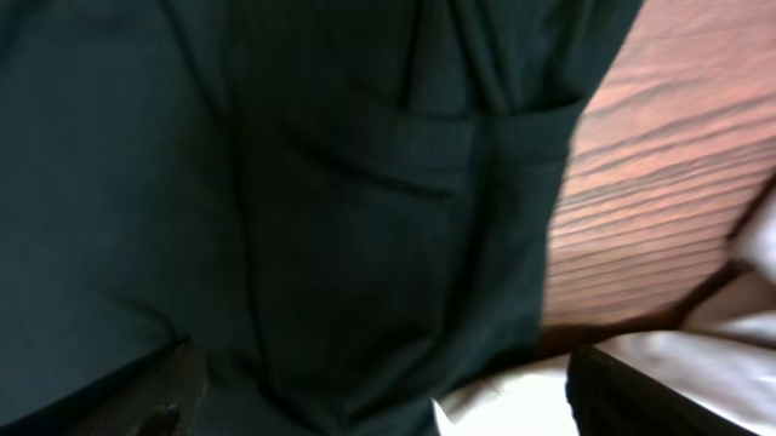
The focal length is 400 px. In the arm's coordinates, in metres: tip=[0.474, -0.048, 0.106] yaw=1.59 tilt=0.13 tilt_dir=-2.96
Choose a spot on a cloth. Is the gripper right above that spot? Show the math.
Cloth: pixel (284, 158)
Going straight down, the gripper lands at: (392, 216)
Error right in the image ≈ -0.053 m
Error up in the image ≈ 0.029 m
Image right, in the arm's axes = (cos(yaw), sin(yaw)) = (cos(1.59), sin(1.59)) = (-0.019, 1.000)
Image up, in the arm's axes = (-sin(yaw), cos(yaw)) = (-1.000, -0.019)
Move = error right × image right + error up × image up = -0.053 × (-0.019, 1.000) + 0.029 × (-1.000, -0.019) = (-0.028, -0.054) m
Target = tip + move = (0.474, -0.048) + (-0.028, -0.054) = (0.446, -0.102) m
Distance to move = √((-0.028)² + (-0.054)²) = 0.061 m
Lined up (within 0.02 m)? 0.061 ≥ 0.02, so no
